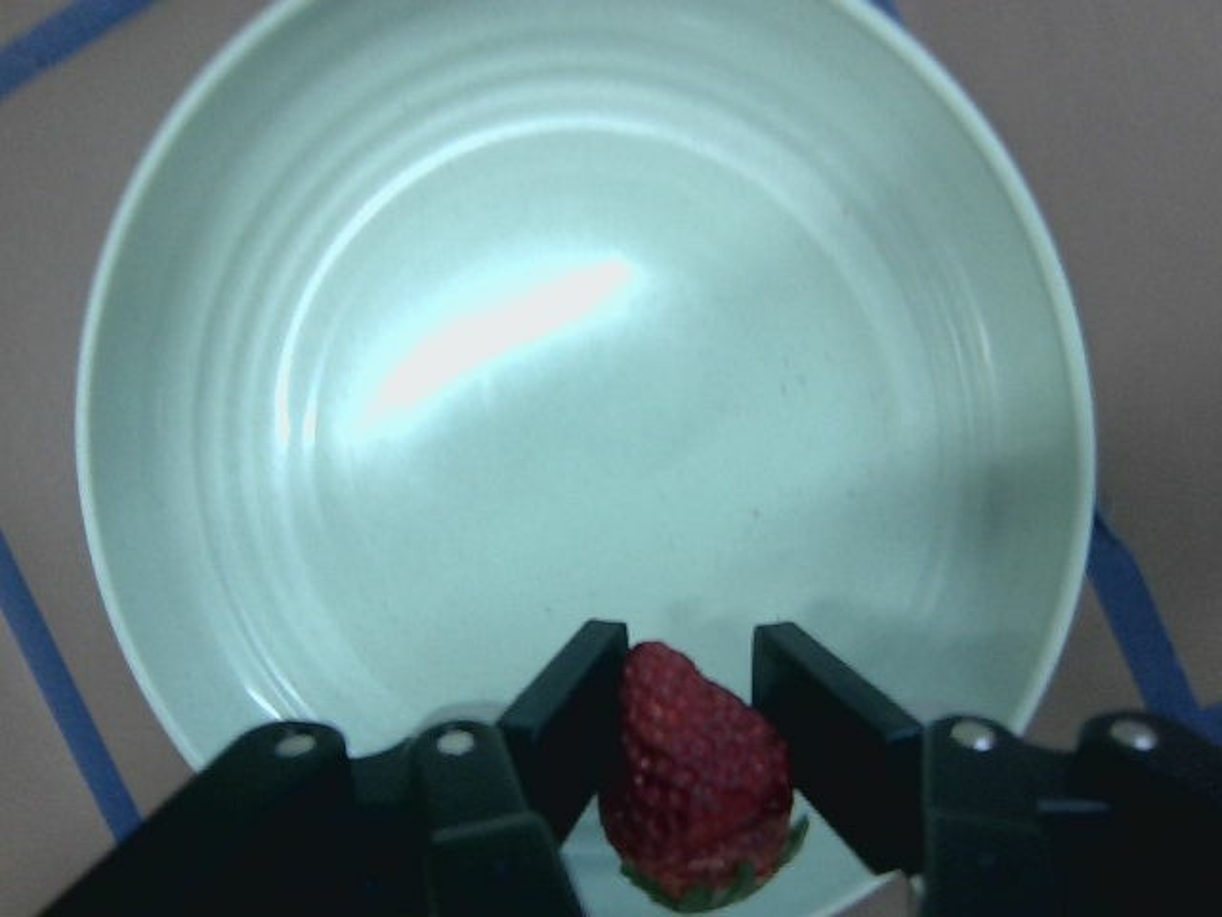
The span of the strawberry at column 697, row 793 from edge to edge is 29 mm.
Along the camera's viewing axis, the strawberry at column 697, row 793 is 125 mm out.
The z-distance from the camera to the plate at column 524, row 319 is 191 mm.
